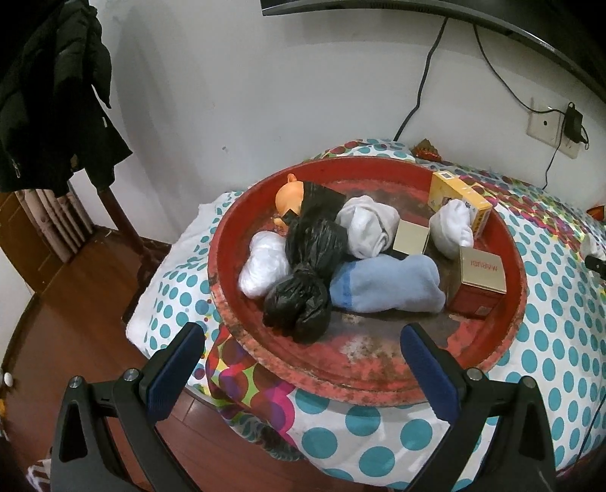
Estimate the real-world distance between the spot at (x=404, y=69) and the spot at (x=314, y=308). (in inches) 17 inches
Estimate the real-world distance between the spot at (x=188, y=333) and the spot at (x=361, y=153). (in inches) 15 inches
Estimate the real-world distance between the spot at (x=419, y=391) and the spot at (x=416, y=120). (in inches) 18 inches
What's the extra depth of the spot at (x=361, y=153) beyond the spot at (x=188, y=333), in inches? 11 inches
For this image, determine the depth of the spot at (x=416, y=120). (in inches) 14 inches
